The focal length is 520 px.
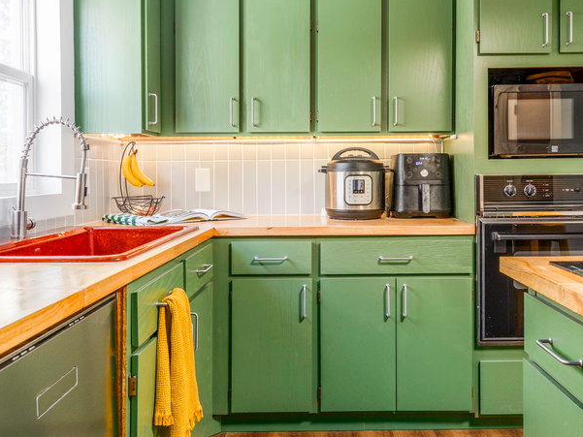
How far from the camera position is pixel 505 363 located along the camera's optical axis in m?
2.20

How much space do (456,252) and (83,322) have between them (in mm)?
1545

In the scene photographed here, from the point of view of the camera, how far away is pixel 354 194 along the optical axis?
244 centimetres

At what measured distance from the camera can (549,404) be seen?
1141 mm

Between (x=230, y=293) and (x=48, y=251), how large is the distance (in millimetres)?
729

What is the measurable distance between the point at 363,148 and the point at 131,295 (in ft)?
5.12

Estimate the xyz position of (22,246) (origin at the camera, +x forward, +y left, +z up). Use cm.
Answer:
(170, 82, -8)

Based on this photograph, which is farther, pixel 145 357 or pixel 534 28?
pixel 534 28

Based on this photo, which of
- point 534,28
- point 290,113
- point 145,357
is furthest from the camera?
point 290,113

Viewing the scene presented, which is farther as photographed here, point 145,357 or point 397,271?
point 397,271

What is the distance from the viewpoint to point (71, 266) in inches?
53.2

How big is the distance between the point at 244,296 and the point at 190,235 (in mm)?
435

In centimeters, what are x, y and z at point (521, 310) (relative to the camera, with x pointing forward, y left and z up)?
(217, -99, -40)

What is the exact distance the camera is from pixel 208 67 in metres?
2.52

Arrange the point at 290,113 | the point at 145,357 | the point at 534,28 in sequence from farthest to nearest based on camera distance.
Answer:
the point at 290,113, the point at 534,28, the point at 145,357

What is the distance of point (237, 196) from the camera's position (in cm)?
289

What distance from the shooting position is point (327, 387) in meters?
2.28

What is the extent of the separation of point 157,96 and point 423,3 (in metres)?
1.35

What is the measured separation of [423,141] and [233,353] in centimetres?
147

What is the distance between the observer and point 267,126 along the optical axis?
2.53m

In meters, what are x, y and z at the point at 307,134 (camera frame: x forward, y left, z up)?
(2.53, -0.09, 0.42)

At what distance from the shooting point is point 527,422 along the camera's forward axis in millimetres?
1301
